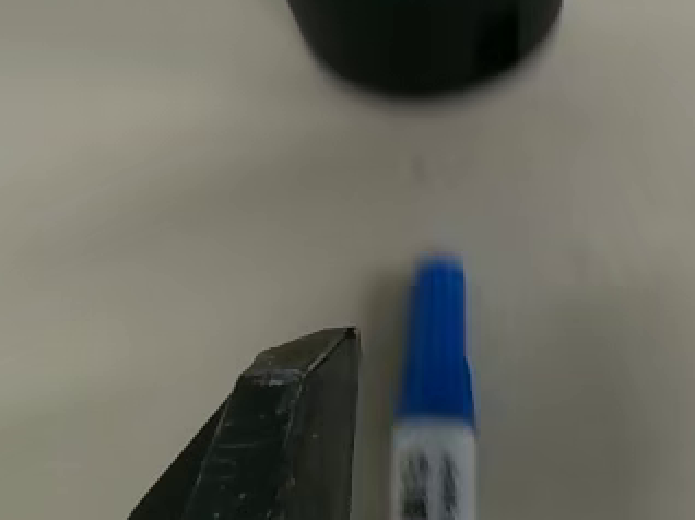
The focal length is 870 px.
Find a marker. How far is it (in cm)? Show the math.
Location: (429, 492)
Endpoints: (392, 487), (475, 487)
Span in pixels = 475 - 392 = 83 px
Actual span: about 1.1 cm
Depth = focal length * actual span / span in pixels = 870 * 1.1 / 83 = 11.5 cm
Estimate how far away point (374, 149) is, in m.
0.153
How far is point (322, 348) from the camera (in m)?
0.091
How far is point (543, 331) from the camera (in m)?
0.132
